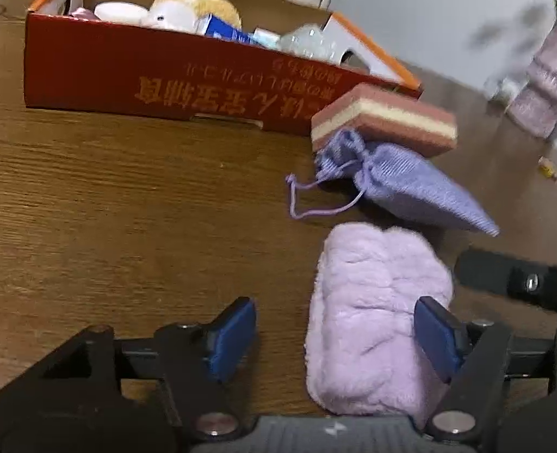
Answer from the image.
Prompt: Need the closer of point column 42, row 140 and point column 86, row 314 to the camera.
(A) point column 86, row 314 (B) point column 42, row 140
Response: (A) point column 86, row 314

Prompt: Estimate, in the real 3D scene, the distance from point column 32, row 231 to point column 236, row 96.
(A) 17.6 cm (B) 9.0 cm
Response: (A) 17.6 cm

Prompt: So which is further, point column 426, row 126 or point column 32, row 231?
(A) point column 426, row 126 (B) point column 32, row 231
Response: (A) point column 426, row 126

Prompt: Depth of point column 44, row 78 from the viewer?
(A) 23.5 cm (B) 35.7 cm
Response: (A) 23.5 cm

Prompt: Give me the depth of point column 236, row 96.
(A) 29.1 cm (B) 7.6 cm (C) 14.8 cm
Response: (A) 29.1 cm

